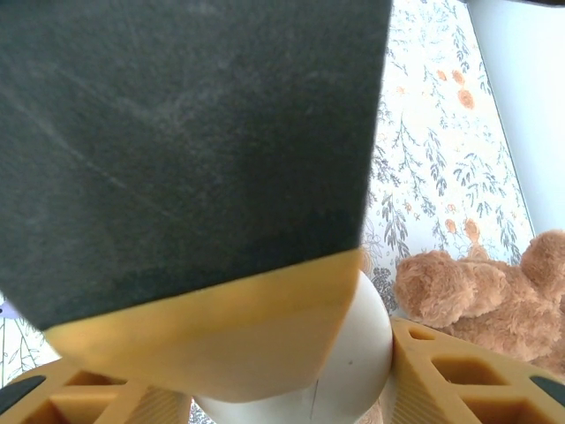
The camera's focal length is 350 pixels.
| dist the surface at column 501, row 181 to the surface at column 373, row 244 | 276 mm |
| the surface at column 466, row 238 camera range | 451 mm |
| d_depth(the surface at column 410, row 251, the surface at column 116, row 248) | 370 mm |
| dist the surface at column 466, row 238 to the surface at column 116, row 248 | 489 mm |
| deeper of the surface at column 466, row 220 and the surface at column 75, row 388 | the surface at column 466, row 220 |
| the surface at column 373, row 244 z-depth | 388 mm |
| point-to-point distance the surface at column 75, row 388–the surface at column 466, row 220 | 491 mm |
